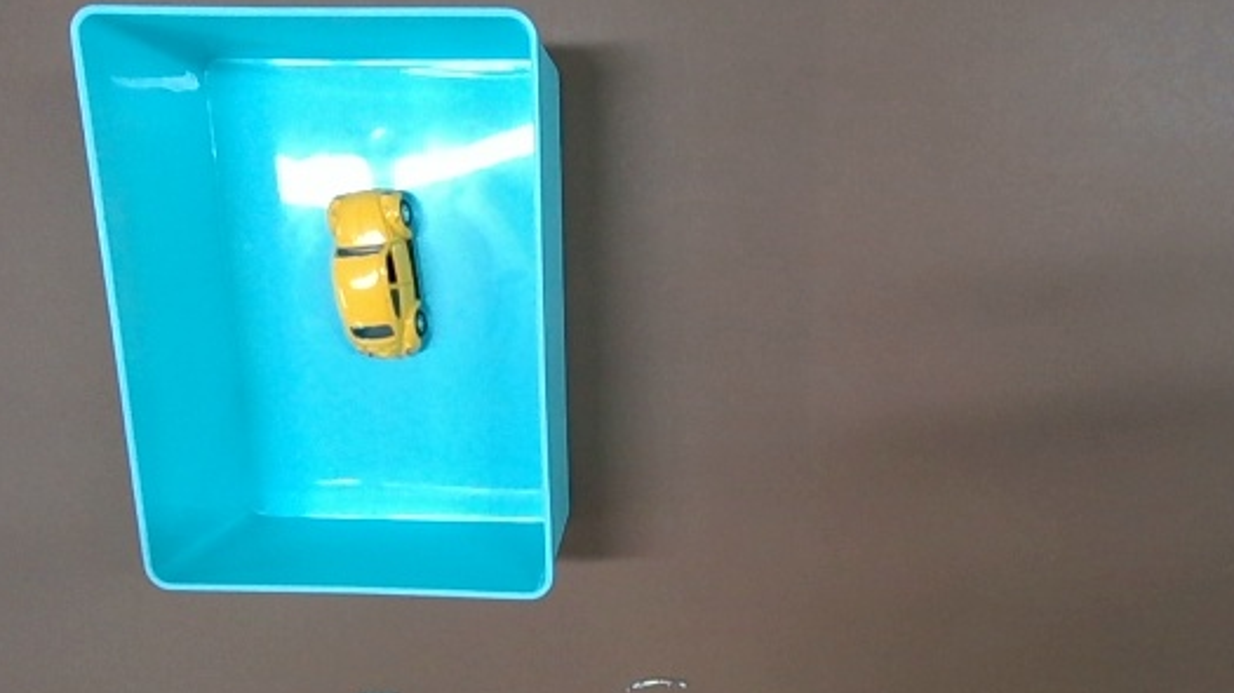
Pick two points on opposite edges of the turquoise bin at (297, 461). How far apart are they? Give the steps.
Actual size ≈ 32.5 cm
Edges: (313, 7), (327, 590)
Size in pixels = √((327 - 313)² + (590 - 7)²) = 583 px
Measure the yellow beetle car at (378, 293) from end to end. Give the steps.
Actual size ≈ 10.2 cm
Edges: (365, 191), (387, 356)
Size in pixels = √((387 - 365)² + (356 - 191)²) = 166 px
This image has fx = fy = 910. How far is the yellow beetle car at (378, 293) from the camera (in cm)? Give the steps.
Distance from the camera = focal length · actual size / size in pixels = 910 · 10.2 / 166 = 55.9 cm
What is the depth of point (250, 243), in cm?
58.6
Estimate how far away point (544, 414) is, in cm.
50.6
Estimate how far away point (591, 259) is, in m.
0.58
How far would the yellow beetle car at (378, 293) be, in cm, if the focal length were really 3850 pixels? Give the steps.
Distance from the camera = focal length · actual size / size in pixels = 3850 · 10.2 / 166 = 236.6 cm
